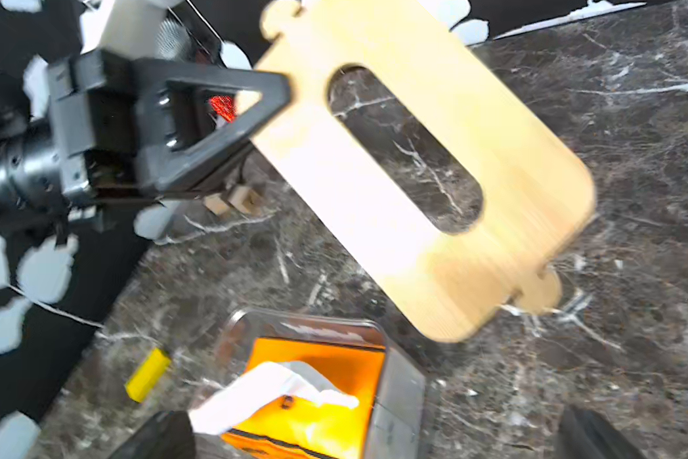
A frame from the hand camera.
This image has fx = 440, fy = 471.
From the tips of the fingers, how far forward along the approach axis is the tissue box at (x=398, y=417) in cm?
~17.4 cm
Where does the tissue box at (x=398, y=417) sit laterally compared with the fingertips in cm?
Right 2.2 cm
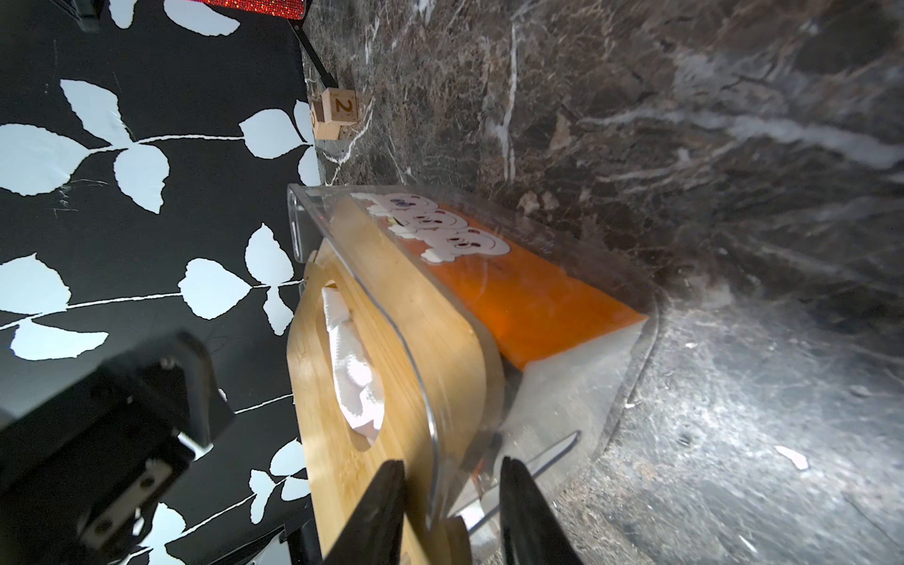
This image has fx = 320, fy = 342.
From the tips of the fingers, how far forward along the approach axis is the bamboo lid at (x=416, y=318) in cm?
~2.2 cm
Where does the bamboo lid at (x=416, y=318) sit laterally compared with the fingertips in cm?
Left 1.1 cm
